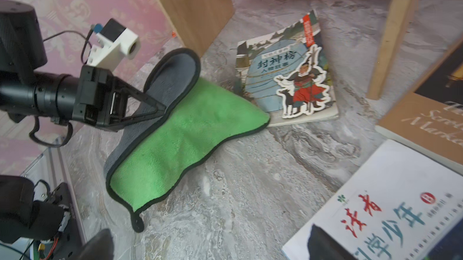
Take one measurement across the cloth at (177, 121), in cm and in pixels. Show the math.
Physical size ≈ 21.9 cm
Endpoints: (105, 183), (220, 86)
Size in the image = √((220 - 105)² + (183 - 86)²) = 150 px
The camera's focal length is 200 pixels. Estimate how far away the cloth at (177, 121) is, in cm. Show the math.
Distance = focal length × physical size / size in the image = 200 × 21.9 / 150 = 29.2 cm
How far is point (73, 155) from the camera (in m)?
0.549
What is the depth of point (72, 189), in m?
0.473
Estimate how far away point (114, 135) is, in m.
0.515
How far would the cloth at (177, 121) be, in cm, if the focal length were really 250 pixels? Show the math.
Distance = focal length × physical size / size in the image = 250 × 21.9 / 150 = 36.5 cm
